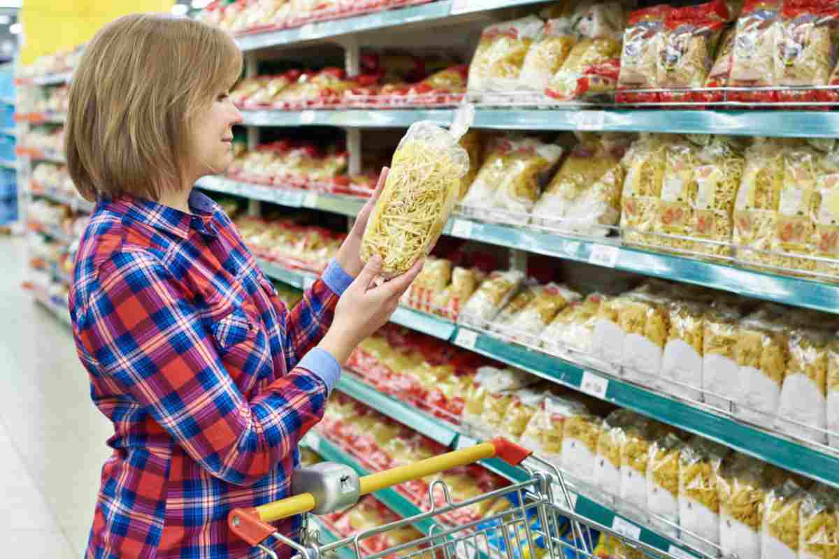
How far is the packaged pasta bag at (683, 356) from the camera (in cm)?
207.4
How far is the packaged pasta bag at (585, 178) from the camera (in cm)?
251.0
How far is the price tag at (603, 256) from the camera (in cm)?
217.6
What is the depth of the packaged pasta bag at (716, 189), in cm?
202.9
